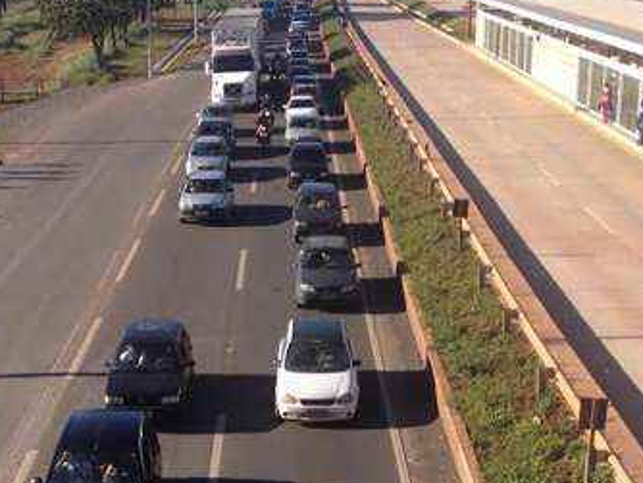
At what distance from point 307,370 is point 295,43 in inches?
2502

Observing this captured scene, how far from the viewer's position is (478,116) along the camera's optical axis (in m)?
52.3

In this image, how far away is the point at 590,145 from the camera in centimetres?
4421

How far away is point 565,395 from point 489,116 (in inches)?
1401

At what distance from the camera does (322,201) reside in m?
32.5

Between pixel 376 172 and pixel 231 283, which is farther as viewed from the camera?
pixel 376 172

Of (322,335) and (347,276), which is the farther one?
(347,276)

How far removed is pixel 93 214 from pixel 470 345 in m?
17.7

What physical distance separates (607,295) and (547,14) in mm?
33945

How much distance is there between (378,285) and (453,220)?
3.57 meters

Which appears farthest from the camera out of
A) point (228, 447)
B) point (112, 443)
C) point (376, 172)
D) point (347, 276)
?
point (376, 172)

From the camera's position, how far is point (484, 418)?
1766cm

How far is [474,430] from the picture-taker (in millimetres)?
17398

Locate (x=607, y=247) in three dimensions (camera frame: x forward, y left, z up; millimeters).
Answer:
(28748, -6644, -151)

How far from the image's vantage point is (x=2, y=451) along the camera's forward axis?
58.6ft

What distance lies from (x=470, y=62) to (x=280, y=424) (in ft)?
188

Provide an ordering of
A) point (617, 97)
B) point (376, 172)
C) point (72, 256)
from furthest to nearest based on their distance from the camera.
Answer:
1. point (617, 97)
2. point (376, 172)
3. point (72, 256)

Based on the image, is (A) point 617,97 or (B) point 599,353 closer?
(B) point 599,353

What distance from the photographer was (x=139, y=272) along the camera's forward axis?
2894 cm

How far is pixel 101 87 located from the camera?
68784 mm

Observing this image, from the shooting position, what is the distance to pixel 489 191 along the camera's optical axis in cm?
3584

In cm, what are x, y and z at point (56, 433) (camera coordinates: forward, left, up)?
(1845, 404, -293)

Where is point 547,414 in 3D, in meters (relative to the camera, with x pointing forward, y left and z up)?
(17.49, -3.24, -2.48)
